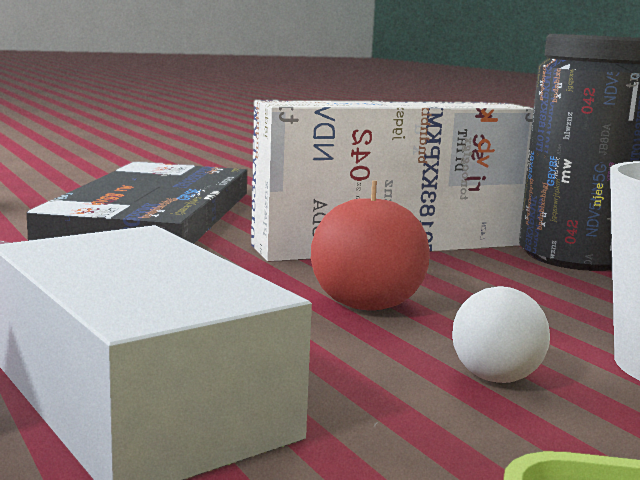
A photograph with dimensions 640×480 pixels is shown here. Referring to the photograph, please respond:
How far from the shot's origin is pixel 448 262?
507 mm

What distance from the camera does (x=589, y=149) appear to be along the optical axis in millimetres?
479

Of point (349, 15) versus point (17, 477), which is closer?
point (17, 477)

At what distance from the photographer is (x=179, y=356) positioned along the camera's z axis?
0.795 ft

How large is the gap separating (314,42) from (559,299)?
3.373 m

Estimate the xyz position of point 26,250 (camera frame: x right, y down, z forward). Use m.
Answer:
(-0.114, 0.004, 0.312)

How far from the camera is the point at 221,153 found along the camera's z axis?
34.80 inches

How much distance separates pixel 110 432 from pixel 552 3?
2953 mm

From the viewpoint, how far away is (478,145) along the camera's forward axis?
52.1 centimetres

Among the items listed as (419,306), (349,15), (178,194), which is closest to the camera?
(419,306)

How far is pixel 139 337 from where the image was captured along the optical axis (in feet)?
0.764

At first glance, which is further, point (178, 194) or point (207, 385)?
point (178, 194)

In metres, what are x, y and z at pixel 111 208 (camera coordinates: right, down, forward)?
(-0.134, -0.020, 0.516)

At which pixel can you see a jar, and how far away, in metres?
(579, 147), 0.481 metres

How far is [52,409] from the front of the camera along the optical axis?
0.277m

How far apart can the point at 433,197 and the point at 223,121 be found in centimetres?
69.6

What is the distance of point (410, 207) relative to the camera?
515 millimetres

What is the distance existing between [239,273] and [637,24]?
8.671 feet
